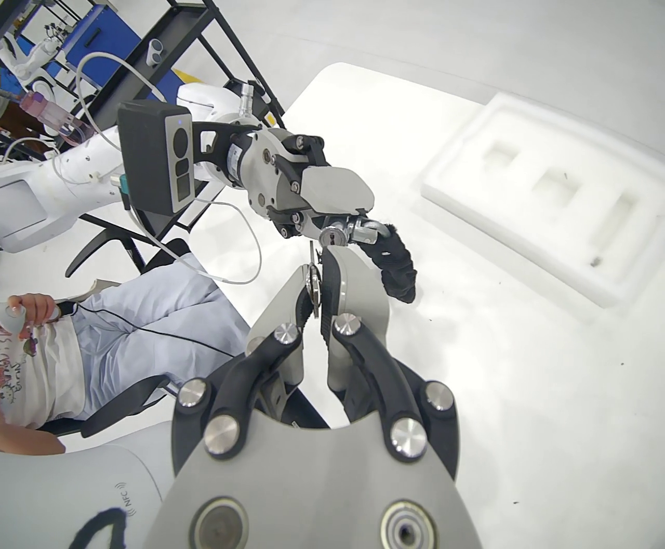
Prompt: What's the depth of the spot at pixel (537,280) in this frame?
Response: ~13.5 inches

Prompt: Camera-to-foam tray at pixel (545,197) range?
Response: ~13.4 inches

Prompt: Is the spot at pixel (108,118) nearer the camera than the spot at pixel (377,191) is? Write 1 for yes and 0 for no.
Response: 0

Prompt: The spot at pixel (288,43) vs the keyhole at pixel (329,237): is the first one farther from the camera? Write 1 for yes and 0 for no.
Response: 1

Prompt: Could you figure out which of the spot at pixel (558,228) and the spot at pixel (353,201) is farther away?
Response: The spot at pixel (558,228)

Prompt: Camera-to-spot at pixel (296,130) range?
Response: ~23.2 inches

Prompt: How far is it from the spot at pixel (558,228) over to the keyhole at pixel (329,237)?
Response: ~14.0 inches

